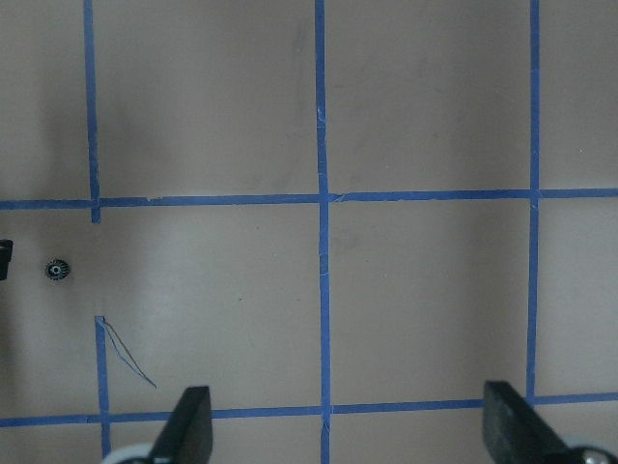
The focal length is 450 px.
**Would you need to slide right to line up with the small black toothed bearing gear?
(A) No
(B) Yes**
A

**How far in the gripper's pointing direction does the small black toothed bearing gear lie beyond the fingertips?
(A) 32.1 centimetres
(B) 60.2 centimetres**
A

